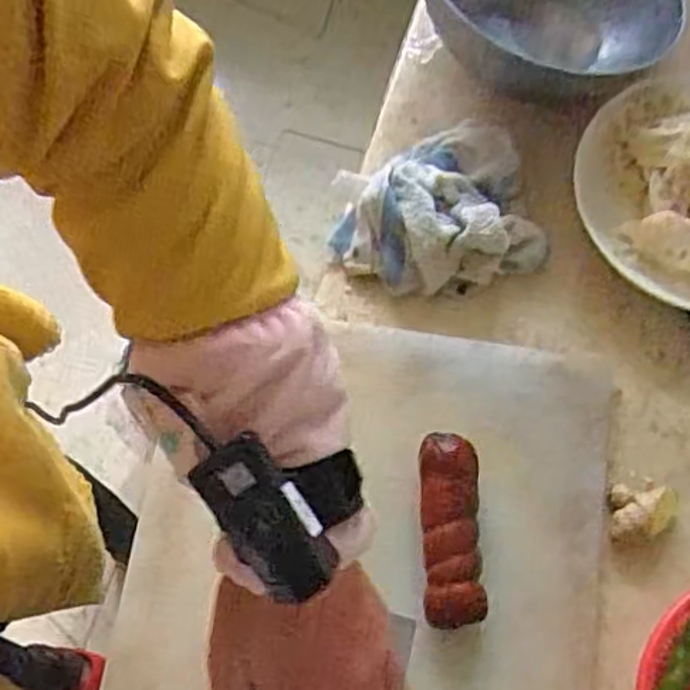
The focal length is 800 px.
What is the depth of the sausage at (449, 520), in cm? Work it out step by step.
Edges: (448, 433), (456, 630)
Real size: about 12.5 cm
Size in the image = sqrt((456 - 448)^2 + (630 - 433)^2) = 197 px
Depth = focal length * real size / size in the image = 800 * 12.5 / 197 = 50.8 cm
